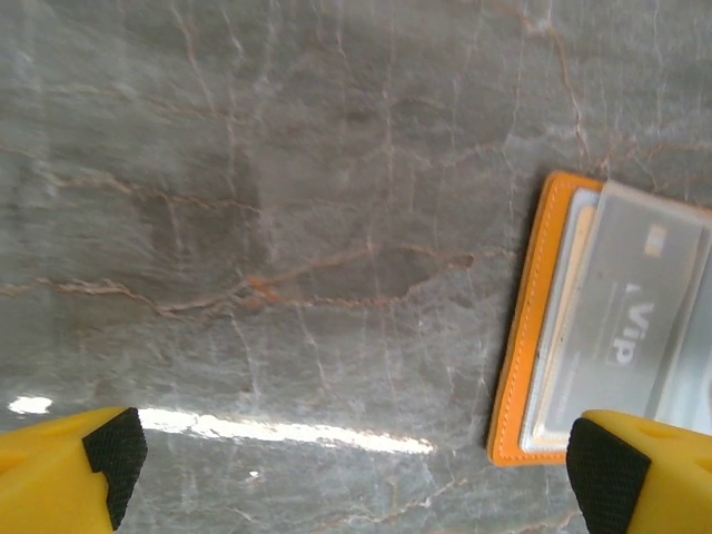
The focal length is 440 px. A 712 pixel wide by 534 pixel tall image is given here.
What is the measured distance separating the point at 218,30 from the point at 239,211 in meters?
0.047

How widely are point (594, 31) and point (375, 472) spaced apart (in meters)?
0.167

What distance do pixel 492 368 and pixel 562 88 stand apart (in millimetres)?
99

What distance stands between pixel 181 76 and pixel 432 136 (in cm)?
7.3

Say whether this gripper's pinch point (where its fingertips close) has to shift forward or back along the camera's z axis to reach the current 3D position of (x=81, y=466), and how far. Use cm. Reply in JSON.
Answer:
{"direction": "back", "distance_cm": 1.9}

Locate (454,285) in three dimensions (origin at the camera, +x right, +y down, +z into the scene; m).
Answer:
(0.034, 0.006, 0.145)

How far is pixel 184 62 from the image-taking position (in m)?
0.111

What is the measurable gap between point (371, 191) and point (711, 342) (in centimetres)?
15.5

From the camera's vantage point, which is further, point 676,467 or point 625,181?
point 625,181

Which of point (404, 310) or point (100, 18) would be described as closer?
point (100, 18)

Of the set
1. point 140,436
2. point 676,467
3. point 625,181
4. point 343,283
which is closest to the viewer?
point 676,467

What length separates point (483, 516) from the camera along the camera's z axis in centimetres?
16.4

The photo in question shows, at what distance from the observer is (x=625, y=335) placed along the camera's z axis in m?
0.160

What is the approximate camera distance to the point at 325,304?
0.434ft

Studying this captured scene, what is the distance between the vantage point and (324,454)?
0.458ft

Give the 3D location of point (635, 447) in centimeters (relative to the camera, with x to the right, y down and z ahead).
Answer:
(4.9, 3.1, 7.4)

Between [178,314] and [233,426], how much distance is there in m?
0.038

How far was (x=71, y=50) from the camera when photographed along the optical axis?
0.103 m

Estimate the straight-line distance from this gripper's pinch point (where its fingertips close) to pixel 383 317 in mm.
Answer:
50

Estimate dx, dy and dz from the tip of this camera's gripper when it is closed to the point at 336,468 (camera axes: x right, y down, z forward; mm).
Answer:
(-6, 31, 48)

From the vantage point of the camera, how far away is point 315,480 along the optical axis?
14.0 centimetres

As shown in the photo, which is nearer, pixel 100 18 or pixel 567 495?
pixel 100 18

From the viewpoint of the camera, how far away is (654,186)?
0.547 feet

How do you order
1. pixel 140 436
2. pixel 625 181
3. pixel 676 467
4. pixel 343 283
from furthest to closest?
pixel 625 181
pixel 343 283
pixel 140 436
pixel 676 467

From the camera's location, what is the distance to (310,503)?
0.141 m

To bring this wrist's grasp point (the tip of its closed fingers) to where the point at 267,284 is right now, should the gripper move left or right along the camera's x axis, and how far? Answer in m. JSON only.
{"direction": "left", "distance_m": 0.025}

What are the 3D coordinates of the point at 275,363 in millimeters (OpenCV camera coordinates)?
(-22, 28, 130)
